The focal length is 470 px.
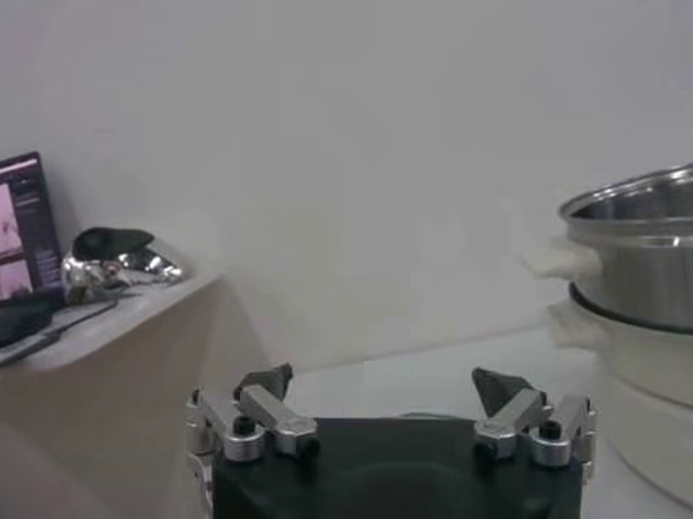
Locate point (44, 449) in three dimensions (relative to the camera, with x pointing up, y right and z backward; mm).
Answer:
(-368, -585, -916)

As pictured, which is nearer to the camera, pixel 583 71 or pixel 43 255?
pixel 583 71

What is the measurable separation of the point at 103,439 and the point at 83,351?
0.517 m

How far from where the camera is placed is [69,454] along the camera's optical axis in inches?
35.78

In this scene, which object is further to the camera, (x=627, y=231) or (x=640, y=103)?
(x=640, y=103)

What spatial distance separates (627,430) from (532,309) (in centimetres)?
36.2

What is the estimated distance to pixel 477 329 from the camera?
0.729m

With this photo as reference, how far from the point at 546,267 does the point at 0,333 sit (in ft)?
1.958

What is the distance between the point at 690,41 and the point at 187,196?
0.767 metres

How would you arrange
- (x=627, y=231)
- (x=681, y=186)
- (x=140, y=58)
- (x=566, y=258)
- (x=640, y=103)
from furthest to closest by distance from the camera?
(x=140, y=58), (x=640, y=103), (x=681, y=186), (x=566, y=258), (x=627, y=231)

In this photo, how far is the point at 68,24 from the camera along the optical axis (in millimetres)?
758

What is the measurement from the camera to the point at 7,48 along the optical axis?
30.90 inches

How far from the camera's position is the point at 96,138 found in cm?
78.4

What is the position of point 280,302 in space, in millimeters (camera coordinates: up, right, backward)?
(-72, -109, -779)

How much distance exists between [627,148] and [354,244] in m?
0.420

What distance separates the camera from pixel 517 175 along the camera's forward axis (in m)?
0.675

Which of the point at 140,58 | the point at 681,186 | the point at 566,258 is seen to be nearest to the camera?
the point at 566,258

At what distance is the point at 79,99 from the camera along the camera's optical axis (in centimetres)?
77.7

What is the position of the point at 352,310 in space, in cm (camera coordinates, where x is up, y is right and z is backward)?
(-8.4, 1.0, -76.0)

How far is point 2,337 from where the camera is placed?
0.548m

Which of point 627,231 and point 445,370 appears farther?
point 445,370

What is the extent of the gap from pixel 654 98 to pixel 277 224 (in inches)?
22.77

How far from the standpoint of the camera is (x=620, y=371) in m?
0.341
